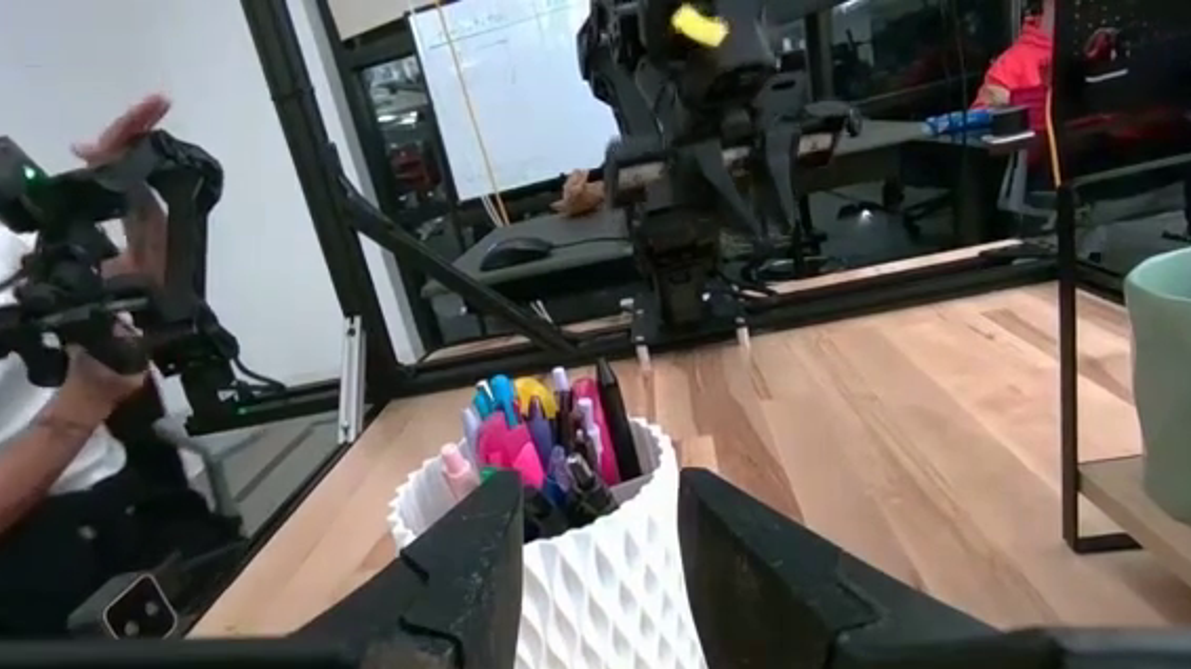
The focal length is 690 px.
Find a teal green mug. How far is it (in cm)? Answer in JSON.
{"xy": [1164, 350], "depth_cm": 25.4}
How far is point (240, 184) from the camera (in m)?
2.621
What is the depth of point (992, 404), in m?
0.482
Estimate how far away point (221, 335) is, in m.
0.870
